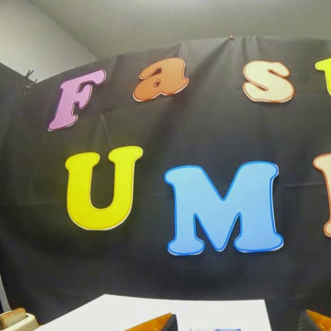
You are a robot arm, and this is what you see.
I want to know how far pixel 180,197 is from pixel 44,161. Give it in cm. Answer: 65.3 centimetres
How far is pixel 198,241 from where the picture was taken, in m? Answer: 0.688 metres
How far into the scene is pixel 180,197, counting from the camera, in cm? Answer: 75.3 centimetres
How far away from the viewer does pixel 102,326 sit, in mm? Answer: 355 millimetres
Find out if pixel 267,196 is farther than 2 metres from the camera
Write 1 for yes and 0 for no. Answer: 0
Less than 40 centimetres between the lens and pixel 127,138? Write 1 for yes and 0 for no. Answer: 0
